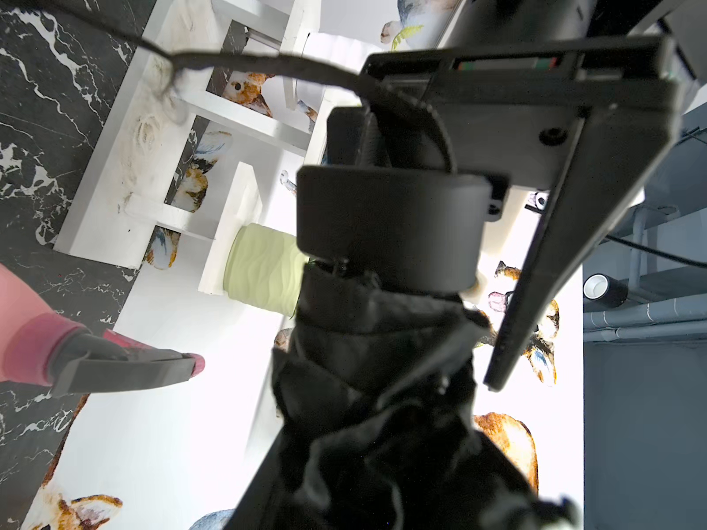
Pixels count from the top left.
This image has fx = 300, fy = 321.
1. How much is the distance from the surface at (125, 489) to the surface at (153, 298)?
27.1 centimeters
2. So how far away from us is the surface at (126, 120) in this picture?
33.0 centimeters
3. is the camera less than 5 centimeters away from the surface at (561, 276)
no
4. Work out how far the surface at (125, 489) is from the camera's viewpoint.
43.7 centimeters
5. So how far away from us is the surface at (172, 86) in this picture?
37.5 centimeters
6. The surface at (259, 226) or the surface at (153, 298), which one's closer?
the surface at (259, 226)
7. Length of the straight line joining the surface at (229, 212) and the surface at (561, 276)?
33.2 centimeters
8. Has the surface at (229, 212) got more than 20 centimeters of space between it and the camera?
yes
